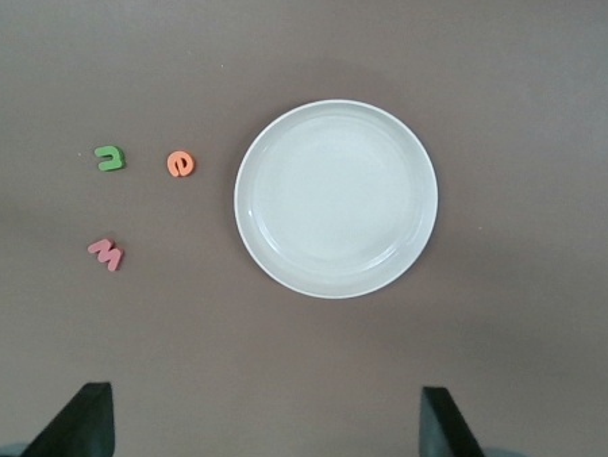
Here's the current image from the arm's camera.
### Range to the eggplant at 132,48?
no eggplant in this image

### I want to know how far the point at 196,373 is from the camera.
58.8 centimeters

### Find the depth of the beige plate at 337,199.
52.8 centimeters

